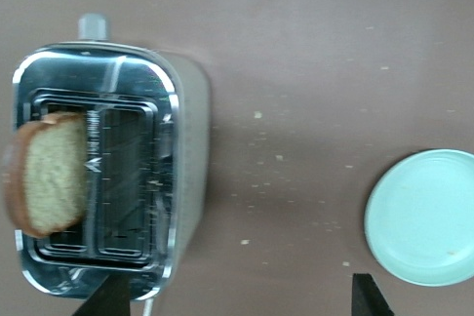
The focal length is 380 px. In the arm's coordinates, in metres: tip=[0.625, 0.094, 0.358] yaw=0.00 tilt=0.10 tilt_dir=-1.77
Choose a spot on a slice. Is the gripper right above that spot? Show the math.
Slice: pixel (44, 176)
Spot straight below the gripper: (263, 134)
Error right in the picture ≈ -0.179 m
Error up in the picture ≈ 0.006 m (measured in the arm's xy plane; from this camera angle, the point appears below the landing spot)
Picture right, in the arm's axes = (cos(yaw), sin(yaw)) = (cos(0.00), sin(0.00)) = (1.000, 0.000)
Picture up, in the arm's axes = (-sin(yaw), cos(yaw)) = (0.000, 1.000)
Move = error right × picture right + error up × picture up = -0.179 × (1.000, 0.000) + 0.006 × (0.000, 1.000) = (-0.179, 0.006) m
New position = tip + move = (0.625, 0.094) + (-0.179, 0.006) = (0.446, 0.100) m
Distance to move = √((-0.179)² + 0.006²) = 0.179 m
Lined up (within 0.02 m)? 0.179 ≥ 0.02, so no
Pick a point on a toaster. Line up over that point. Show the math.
Toaster: pixel (141, 98)
Spot straight below the gripper: (263, 134)
Error right in the picture ≈ -0.100 m
Error up in the picture ≈ 0.067 m
Picture right, in the arm's axes = (cos(yaw), sin(yaw)) = (cos(0.00), sin(0.00)) = (1.000, 0.000)
Picture up, in the arm's axes = (-sin(yaw), cos(yaw)) = (0.000, 1.000)
Move = error right × picture right + error up × picture up = -0.100 × (1.000, 0.000) + 0.067 × (0.000, 1.000) = (-0.100, 0.067) m
New position = tip + move = (0.625, 0.094) + (-0.100, 0.067) = (0.525, 0.161) m
Distance to move = √((-0.100)² + 0.067²) = 0.120 m
Lined up before moving (within 0.02 m)? 0.120 ≥ 0.02, so no
